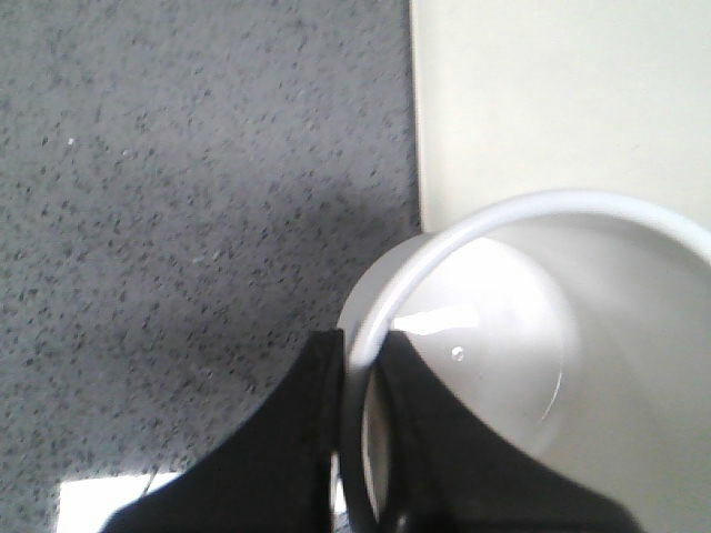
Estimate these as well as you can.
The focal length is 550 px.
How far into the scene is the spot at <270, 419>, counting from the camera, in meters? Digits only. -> 0.077
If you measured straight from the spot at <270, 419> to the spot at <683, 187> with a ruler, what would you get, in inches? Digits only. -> 12.5
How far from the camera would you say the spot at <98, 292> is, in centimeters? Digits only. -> 24.7
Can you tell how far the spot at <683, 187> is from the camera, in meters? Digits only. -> 0.317
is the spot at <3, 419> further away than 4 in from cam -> Yes
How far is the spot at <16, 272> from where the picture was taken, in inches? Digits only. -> 9.6
